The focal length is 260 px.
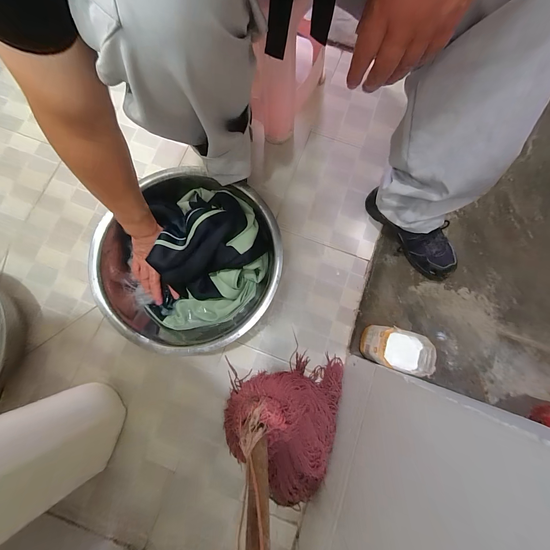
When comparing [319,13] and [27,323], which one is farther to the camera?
[27,323]

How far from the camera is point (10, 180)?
67.2 cm

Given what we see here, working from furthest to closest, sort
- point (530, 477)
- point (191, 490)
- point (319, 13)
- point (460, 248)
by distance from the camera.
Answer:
point (460, 248) → point (191, 490) → point (319, 13) → point (530, 477)

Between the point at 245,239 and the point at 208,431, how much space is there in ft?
1.439

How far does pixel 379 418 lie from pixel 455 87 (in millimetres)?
489

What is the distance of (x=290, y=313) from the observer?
63.8 centimetres

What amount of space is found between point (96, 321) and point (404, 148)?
2.456 ft

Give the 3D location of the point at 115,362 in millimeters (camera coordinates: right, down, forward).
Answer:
(-370, 202, 603)

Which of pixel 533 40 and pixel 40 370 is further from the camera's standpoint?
pixel 40 370

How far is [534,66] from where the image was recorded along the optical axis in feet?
0.902

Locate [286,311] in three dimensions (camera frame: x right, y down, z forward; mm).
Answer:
(29, 88, 638)

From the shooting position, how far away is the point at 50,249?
0.642 meters

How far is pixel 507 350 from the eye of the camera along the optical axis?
631mm

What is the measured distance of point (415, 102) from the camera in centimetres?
36.0

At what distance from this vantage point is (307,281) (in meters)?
0.652

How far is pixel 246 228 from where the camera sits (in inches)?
20.30

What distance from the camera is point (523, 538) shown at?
0.224 meters

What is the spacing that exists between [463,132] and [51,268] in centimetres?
88.9

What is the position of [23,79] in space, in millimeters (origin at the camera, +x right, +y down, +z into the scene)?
(-261, -203, 257)

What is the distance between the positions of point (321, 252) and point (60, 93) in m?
0.544

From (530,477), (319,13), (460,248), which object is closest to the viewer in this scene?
(530,477)

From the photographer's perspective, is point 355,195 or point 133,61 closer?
point 133,61

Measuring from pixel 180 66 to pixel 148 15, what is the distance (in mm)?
32
